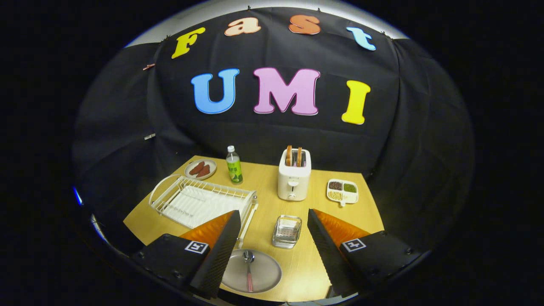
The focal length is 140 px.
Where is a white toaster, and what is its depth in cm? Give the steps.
Pixel: (293, 175)
Edges: (278, 173), (309, 175)
Apparent span = sqrt((309 - 278)**2 + (175 - 173)**2) = 31 px
Actual span ~ 11.2 cm
Distance = focal length * actual span / apparent span = 140 * 11.2 / 31 = 50.6 cm
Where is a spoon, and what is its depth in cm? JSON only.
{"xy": [248, 256], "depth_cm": 30.7}
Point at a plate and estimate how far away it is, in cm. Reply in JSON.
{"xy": [208, 162], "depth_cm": 78.6}
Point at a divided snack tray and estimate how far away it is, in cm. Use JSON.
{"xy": [342, 190], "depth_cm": 57.8}
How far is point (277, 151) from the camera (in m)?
0.845
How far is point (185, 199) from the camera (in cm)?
50.6
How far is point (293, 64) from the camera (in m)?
0.571
